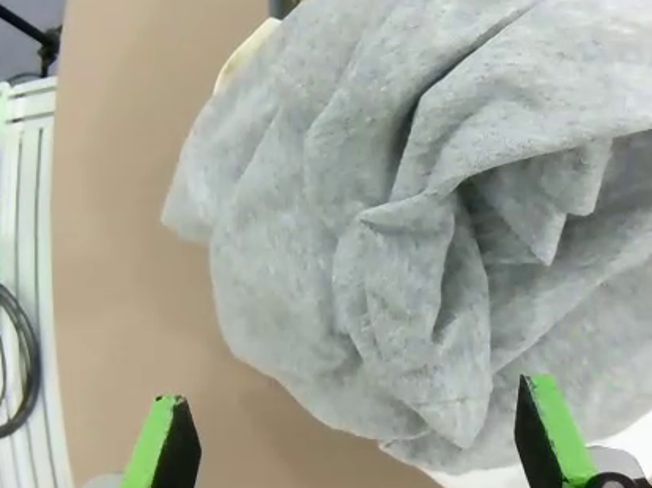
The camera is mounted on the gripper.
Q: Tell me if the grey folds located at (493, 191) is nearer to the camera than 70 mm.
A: No
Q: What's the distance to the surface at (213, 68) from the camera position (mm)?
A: ~403 mm
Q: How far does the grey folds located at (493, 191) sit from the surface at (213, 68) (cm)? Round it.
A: ~29 cm
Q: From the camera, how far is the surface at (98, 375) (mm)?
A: ~403 mm
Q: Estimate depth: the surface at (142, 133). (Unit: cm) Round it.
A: ~41 cm
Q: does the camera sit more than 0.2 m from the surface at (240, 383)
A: Yes
